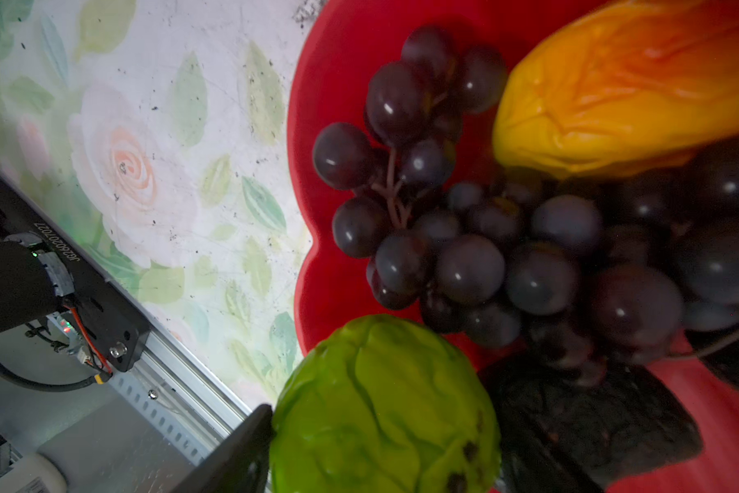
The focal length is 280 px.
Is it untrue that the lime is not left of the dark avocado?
yes
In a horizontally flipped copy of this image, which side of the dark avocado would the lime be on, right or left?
right
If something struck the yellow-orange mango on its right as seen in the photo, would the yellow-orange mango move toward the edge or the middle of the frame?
the middle
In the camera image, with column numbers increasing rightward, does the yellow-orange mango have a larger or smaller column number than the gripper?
larger
